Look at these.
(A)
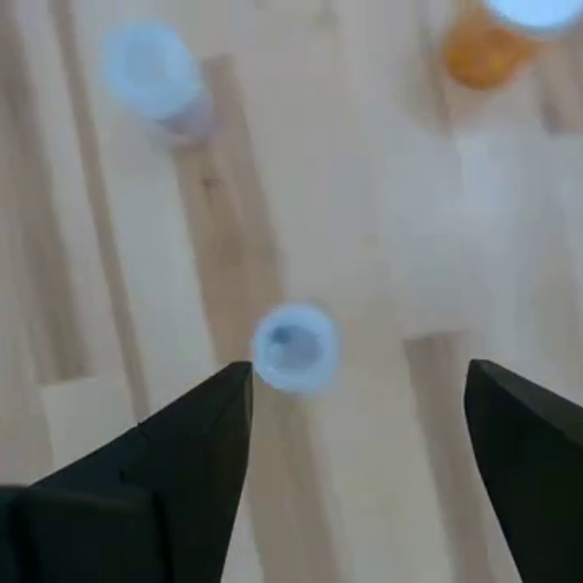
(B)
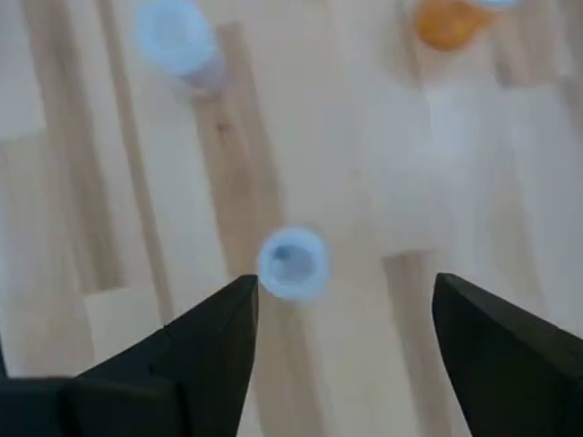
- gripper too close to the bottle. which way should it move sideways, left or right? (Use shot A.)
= left
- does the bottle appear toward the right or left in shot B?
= right
